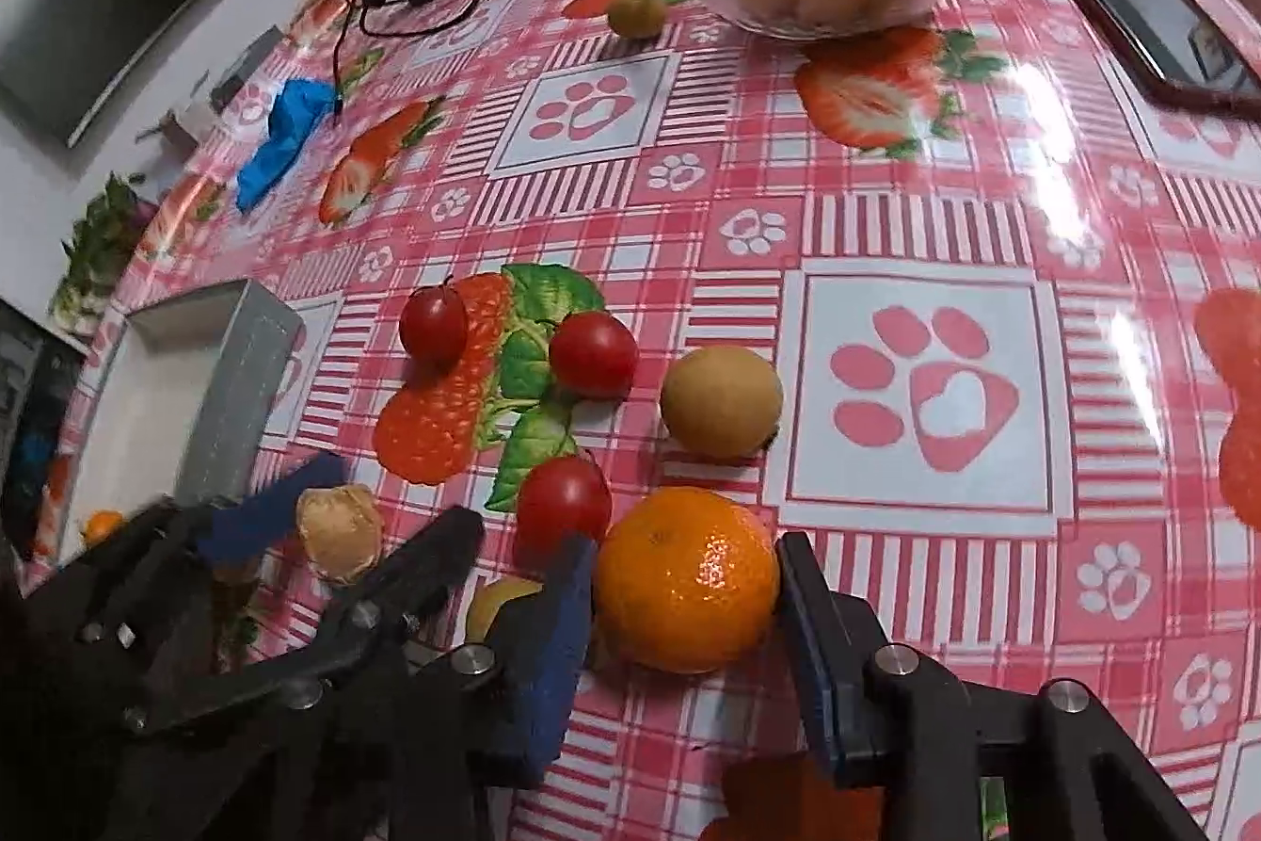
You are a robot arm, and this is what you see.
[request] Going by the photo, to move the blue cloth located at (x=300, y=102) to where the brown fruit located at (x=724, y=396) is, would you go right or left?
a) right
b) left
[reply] a) right
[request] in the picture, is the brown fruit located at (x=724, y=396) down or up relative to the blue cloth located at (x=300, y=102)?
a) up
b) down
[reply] b) down
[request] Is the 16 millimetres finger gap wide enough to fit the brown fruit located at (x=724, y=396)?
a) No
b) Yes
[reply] a) No
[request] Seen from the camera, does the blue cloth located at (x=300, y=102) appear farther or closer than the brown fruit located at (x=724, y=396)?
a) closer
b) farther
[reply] b) farther
